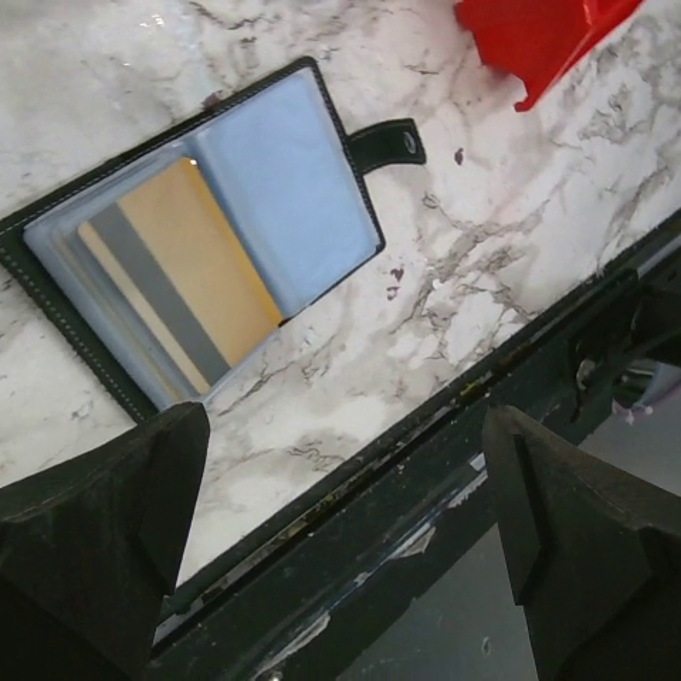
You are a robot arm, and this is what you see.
> How much jaw opening does the card holder require?
Just about 10.1 cm.
> Longest side of the card holder — how long?
Looks like 15.5 cm.
